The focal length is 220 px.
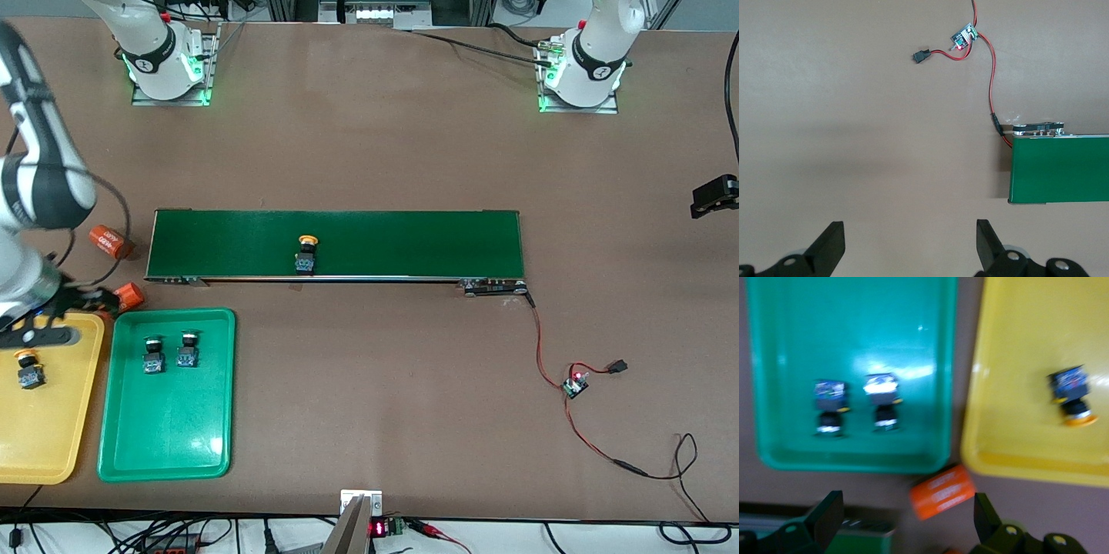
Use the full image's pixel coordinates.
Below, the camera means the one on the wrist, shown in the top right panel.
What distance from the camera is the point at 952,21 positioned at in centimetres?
47.8

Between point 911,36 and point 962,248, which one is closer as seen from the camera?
point 911,36

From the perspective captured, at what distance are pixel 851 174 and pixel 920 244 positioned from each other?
0.865 feet

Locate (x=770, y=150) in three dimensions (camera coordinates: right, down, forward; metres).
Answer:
(-0.379, 0.023, 0.541)

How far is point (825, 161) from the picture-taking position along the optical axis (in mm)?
549

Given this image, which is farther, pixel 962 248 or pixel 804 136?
pixel 962 248

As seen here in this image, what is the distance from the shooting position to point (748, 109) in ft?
1.703

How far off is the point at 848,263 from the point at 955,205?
342 millimetres

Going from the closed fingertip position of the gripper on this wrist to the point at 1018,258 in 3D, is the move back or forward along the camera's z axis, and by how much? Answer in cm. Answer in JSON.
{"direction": "back", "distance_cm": 6.2}

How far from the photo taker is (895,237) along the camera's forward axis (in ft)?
1.961

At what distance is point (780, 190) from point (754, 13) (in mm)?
407

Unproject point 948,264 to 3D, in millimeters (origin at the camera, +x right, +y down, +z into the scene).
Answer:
(61, 344, 618)

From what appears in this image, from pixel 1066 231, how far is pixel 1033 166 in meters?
0.262

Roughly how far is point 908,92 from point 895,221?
332mm

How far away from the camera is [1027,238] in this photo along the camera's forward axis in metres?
0.600

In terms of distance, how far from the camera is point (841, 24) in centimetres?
47.9

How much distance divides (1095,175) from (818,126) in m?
0.633

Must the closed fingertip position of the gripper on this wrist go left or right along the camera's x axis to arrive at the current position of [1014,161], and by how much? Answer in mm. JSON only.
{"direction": "right", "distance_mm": 202}

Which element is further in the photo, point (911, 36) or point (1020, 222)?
point (1020, 222)

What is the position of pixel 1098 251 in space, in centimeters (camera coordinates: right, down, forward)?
(47.2, 30.4, 60.9)

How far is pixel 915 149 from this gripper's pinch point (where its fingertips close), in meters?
0.381

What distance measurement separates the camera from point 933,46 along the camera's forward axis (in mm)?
490

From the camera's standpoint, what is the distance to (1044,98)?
51.6 centimetres

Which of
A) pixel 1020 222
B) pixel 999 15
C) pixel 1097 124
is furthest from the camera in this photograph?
pixel 1020 222

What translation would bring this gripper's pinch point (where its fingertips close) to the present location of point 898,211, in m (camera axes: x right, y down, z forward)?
(-0.061, 0.121, 0.416)

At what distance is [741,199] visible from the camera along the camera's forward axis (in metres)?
0.570

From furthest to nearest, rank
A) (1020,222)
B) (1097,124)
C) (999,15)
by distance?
1. (1020,222)
2. (1097,124)
3. (999,15)
